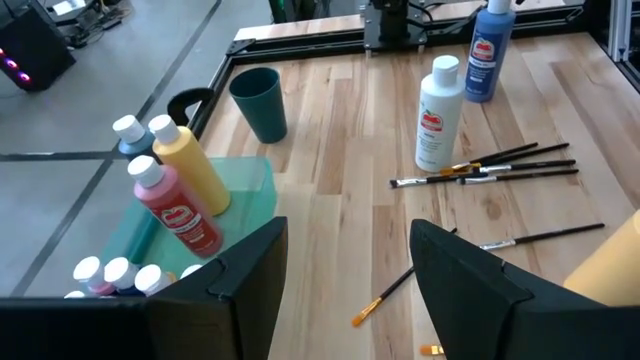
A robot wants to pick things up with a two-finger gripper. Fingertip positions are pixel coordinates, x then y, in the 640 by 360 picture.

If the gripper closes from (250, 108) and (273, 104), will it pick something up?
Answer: No

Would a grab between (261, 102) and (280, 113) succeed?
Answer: Yes

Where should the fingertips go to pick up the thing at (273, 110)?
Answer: [[237, 117], [289, 98]]

